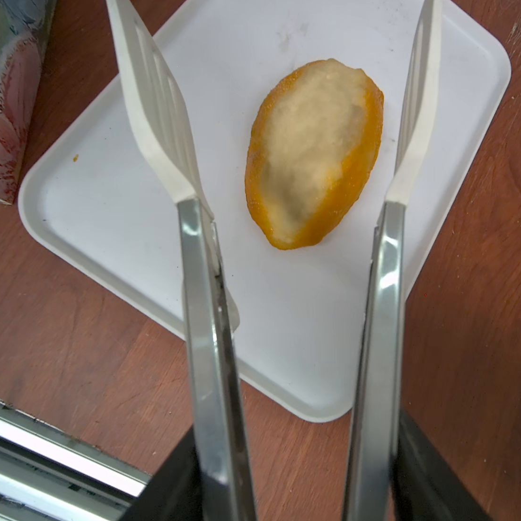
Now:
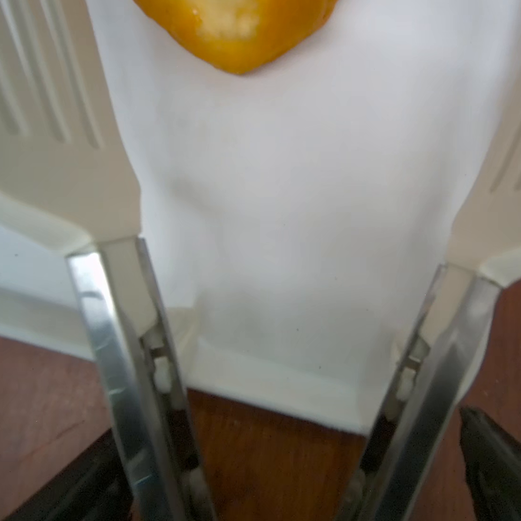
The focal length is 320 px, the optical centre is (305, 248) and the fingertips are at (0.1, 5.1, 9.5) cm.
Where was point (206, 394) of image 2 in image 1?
[243, 385]
